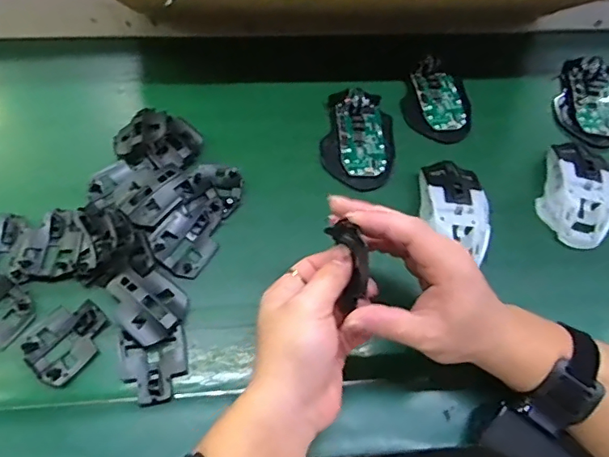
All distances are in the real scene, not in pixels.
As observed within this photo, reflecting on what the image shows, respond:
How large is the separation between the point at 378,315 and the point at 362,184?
0.191m

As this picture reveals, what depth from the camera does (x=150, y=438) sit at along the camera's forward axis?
39.3cm

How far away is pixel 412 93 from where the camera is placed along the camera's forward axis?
22.11 inches

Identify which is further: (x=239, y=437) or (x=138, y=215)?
(x=138, y=215)

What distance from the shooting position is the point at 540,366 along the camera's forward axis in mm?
378

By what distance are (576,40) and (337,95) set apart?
12.75 inches

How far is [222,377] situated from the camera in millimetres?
419

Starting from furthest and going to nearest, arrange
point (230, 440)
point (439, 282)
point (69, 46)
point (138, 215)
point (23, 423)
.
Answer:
1. point (69, 46)
2. point (138, 215)
3. point (23, 423)
4. point (439, 282)
5. point (230, 440)

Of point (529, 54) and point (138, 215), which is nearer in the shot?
point (138, 215)

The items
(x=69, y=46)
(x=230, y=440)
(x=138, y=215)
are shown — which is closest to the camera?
(x=230, y=440)

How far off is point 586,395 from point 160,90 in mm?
485

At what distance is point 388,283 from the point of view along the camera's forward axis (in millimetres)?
469

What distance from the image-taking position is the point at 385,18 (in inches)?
21.59

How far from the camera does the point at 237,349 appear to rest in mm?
431

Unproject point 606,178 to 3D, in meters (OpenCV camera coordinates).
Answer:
(0.284, -0.047, 0.494)

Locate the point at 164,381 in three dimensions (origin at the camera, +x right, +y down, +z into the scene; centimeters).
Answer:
(-11.0, 12.0, 40.7)

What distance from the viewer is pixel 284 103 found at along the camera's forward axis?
569 millimetres

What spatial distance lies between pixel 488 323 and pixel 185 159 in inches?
11.93

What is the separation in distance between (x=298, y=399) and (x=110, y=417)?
0.166 metres

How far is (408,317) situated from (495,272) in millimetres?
192

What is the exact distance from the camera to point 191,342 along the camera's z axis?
42.6 cm

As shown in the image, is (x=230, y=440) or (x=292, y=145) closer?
(x=230, y=440)

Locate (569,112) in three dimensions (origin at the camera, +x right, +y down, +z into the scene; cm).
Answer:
(28.6, -12.5, 56.5)
